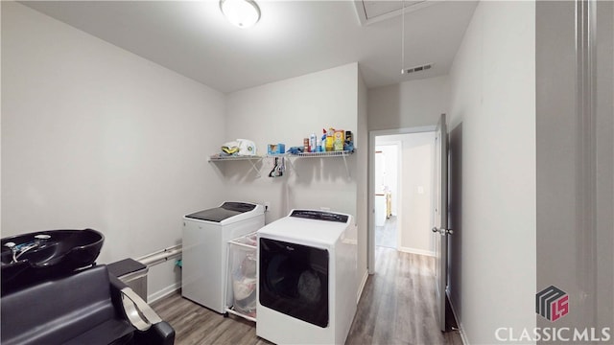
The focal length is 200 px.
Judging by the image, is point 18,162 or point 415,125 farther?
point 415,125

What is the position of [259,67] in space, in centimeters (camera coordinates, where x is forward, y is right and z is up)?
(232, -55, 121)

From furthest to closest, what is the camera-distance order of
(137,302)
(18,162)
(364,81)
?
(364,81) > (18,162) > (137,302)

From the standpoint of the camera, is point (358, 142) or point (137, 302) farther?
point (358, 142)

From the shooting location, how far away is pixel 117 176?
1946 millimetres

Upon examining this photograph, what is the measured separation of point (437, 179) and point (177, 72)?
319cm

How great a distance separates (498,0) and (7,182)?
3300 millimetres

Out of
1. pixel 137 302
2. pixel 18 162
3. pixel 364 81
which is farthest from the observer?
pixel 364 81

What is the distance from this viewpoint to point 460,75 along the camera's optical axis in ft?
6.09

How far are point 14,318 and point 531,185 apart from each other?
89.7 inches

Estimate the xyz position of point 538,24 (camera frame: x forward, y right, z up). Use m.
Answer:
(0.50, 0.57, 0.37)

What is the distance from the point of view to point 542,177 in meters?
0.48

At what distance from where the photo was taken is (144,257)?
2135 millimetres

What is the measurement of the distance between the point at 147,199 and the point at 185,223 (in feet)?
1.53

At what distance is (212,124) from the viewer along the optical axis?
288cm

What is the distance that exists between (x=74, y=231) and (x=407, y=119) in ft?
10.8

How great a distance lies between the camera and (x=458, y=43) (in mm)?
1856

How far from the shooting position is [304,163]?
8.14 feet

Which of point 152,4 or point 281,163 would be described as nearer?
point 152,4

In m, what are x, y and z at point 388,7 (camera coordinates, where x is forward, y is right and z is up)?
(1.43, 0.58, 1.17)

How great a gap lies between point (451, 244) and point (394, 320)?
1028mm

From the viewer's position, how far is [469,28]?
160 cm

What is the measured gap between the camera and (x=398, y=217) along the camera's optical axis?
367 centimetres
